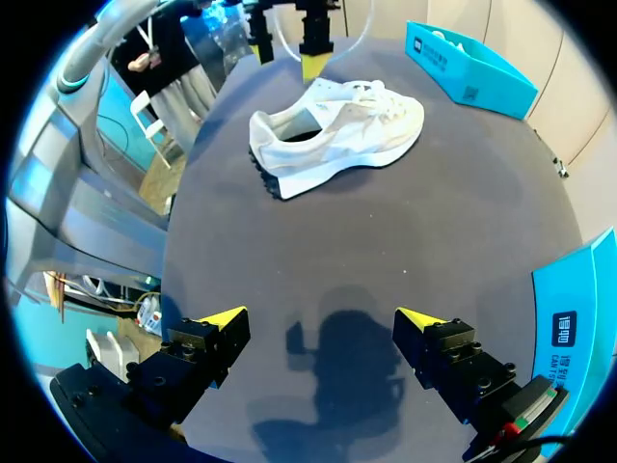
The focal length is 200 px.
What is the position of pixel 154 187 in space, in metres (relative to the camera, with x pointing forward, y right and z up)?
(1.491, -1.694, 0.505)

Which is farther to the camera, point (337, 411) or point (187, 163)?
point (187, 163)

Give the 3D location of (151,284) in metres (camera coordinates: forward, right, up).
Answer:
(0.627, -0.731, -0.200)

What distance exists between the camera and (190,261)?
28.2 centimetres

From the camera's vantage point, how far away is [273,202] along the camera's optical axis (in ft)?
0.963

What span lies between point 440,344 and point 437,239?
20.8cm

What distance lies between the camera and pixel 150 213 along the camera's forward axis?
0.538 m

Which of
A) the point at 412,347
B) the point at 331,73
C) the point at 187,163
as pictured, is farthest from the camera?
the point at 331,73

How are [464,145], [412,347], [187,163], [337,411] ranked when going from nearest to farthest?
1. [412,347]
2. [337,411]
3. [464,145]
4. [187,163]

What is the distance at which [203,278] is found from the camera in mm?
269

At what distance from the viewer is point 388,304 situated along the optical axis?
227 mm

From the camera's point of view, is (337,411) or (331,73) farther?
(331,73)

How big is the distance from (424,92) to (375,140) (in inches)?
11.94

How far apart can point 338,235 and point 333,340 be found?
13.2cm

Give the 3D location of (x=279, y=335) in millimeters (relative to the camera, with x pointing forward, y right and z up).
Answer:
(231, -54, -123)

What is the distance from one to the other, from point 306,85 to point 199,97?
0.973 m

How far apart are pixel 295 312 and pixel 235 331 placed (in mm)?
157

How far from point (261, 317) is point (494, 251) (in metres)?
0.346

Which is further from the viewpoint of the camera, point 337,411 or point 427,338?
point 337,411

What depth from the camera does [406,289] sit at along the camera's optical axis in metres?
0.229

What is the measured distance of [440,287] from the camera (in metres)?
0.222

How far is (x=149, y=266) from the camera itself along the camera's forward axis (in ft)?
1.689

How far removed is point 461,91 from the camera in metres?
0.296
